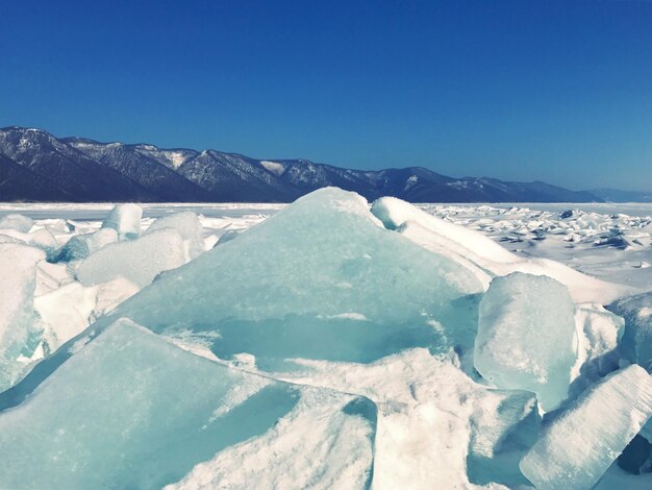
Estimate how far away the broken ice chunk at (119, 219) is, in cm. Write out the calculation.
Edges: (102, 223), (141, 223)
True size ≈ 29.5 cm
Apparent size = 141 - 102 = 39 px
Focal length ≈ 500 px
Distance = focal length × true size / apparent size = 500 × 29.5 / 39 = 378.2 cm
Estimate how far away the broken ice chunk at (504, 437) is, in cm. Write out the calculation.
Edges: (507, 390), (507, 486)
True size ≈ 25.3 cm
Apparent size = 486 - 390 = 96 px
Distance = focal length × true size / apparent size = 500 × 25.3 / 96 = 131.8 cm
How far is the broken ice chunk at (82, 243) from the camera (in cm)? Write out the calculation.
Edges: (54, 256), (118, 238)
True size ≈ 40.0 cm
Apparent size = √((118 - 54)² + (256 - 238)²) = 66 px
Distance = focal length × true size / apparent size = 500 × 40.0 / 66 = 303.0 cm
